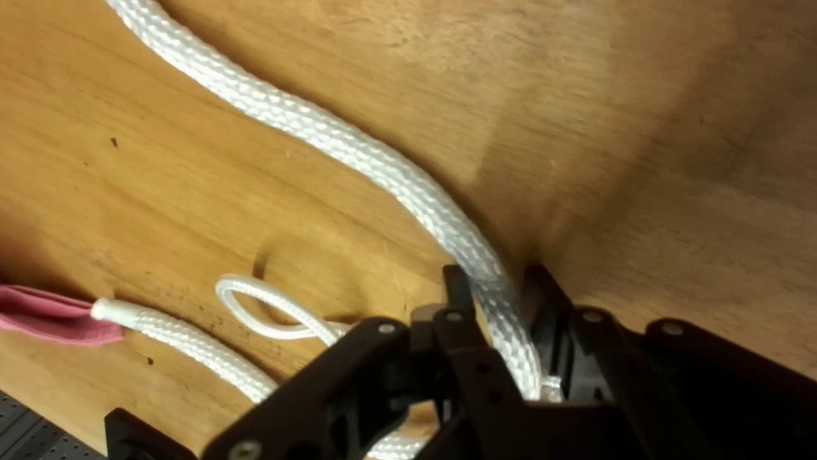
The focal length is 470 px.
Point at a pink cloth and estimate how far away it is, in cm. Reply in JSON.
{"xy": [50, 316], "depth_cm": 29.0}
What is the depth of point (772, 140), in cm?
12.8
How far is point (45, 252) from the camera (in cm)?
28.6
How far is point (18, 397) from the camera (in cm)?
39.4
